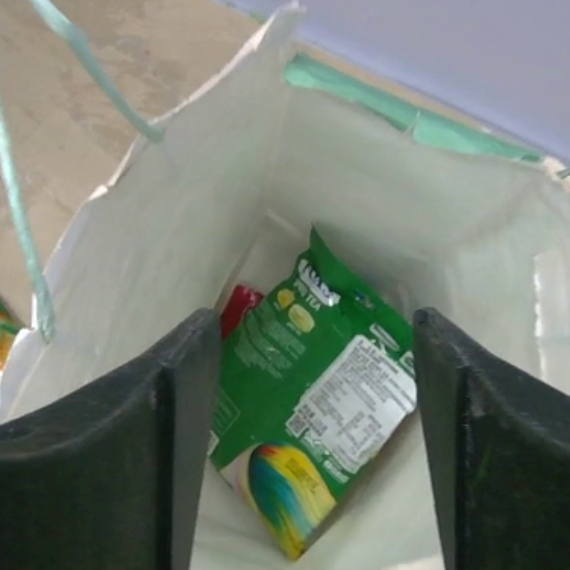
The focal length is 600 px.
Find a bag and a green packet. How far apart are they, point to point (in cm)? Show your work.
Bag: at (467, 225), depth ≈ 29.8 cm
Green packet: at (316, 376), depth ≈ 36.7 cm
Difference across the image ≈ 11.8 cm
Depth difference = 36.7 − 29.8 = 6.9 cm
Distance = √(difference across the image² + depth difference²) = √(11.8² + 6.9²) = 13.7 cm
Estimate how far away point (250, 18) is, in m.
0.536
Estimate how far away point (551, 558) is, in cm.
6.6
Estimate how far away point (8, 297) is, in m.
0.421
